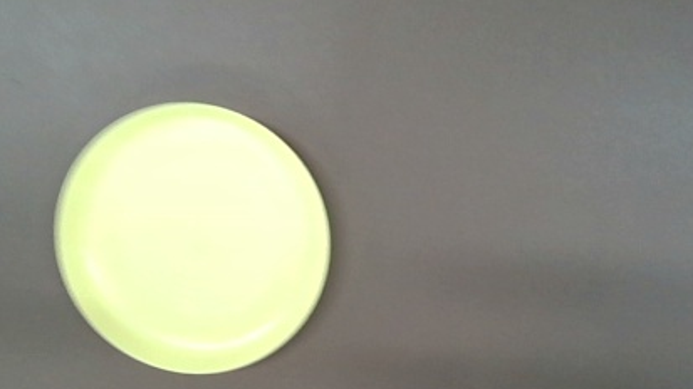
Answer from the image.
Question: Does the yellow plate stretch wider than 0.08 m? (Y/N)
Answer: Y

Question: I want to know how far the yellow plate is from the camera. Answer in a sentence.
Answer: From the lens, the yellow plate is about 0.453 m away.

